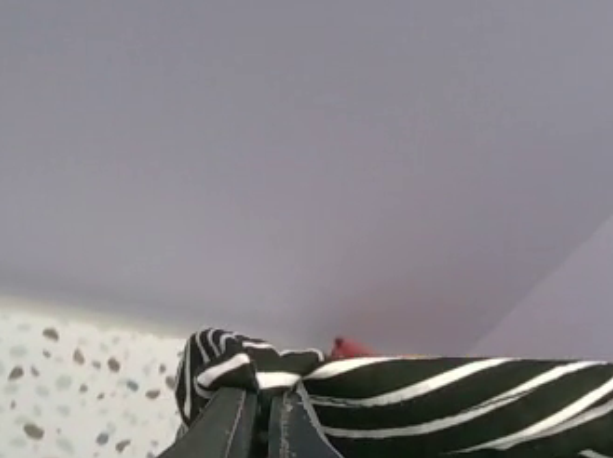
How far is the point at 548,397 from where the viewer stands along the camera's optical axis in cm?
17.9

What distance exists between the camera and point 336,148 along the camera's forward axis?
31.37 inches

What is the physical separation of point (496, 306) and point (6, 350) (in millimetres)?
682

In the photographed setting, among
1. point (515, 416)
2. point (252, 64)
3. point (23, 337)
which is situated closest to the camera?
point (515, 416)

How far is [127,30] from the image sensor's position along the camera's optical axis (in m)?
0.649

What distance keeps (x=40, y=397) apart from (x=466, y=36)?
0.572 m

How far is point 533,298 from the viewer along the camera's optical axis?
107.0cm

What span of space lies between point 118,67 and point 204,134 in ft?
0.370

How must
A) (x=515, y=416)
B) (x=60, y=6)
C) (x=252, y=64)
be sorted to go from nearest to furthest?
(x=515, y=416), (x=60, y=6), (x=252, y=64)

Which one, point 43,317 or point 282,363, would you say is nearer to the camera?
point 282,363

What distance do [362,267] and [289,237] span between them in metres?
0.123

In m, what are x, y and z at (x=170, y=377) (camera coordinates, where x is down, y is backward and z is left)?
(0.176, -0.855, 0.162)

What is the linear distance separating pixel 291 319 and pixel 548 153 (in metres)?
0.395

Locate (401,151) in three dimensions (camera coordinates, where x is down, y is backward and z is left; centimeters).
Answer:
(-8.6, -82.1, -10.6)

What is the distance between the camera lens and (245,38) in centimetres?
68.1

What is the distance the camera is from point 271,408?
120mm

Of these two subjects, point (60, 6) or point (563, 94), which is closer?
point (60, 6)

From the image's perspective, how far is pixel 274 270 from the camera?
35.98 inches

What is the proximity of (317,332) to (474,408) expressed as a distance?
34.00 inches

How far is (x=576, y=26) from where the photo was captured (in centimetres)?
75.5

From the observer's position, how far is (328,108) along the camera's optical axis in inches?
29.84

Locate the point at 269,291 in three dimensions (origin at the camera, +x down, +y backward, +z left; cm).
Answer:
(8.1, -93.9, 4.8)

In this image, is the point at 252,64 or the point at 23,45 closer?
the point at 23,45
